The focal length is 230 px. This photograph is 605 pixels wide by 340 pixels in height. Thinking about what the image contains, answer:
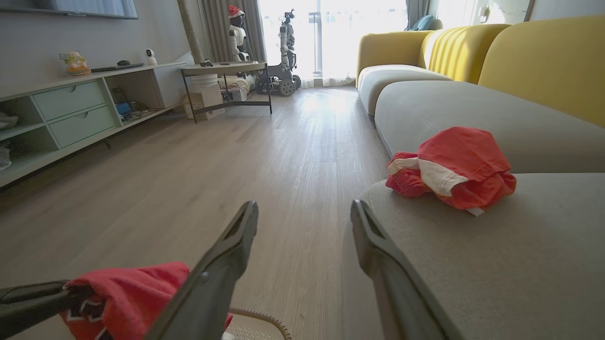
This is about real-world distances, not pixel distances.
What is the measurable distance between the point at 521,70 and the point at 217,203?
155.9 cm

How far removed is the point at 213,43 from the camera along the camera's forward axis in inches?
139.61

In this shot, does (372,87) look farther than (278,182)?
Yes

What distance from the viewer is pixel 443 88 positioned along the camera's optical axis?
3.808ft

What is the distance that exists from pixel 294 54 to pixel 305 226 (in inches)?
117.59

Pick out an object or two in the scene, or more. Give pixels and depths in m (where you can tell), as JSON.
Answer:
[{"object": "jersey", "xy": [123, 293]}, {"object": "low cabinet", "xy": [71, 113], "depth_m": 1.356}, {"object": "small table", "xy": [227, 71]}]

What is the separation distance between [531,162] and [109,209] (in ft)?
5.086

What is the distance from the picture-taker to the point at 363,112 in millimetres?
2243

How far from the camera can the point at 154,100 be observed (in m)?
2.064

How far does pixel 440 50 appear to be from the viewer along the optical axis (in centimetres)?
195.8

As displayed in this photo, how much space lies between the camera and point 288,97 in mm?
3153

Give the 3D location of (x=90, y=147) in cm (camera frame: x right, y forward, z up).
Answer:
(-169.3, 184.9, 17.6)

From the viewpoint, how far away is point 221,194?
3.676 feet

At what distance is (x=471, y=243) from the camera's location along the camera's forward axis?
29.5cm

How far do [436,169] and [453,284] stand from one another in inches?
5.57

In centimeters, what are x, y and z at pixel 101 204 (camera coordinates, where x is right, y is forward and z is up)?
(-96.3, 111.3, -16.8)

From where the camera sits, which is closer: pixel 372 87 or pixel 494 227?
pixel 494 227

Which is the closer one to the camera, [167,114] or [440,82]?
[440,82]
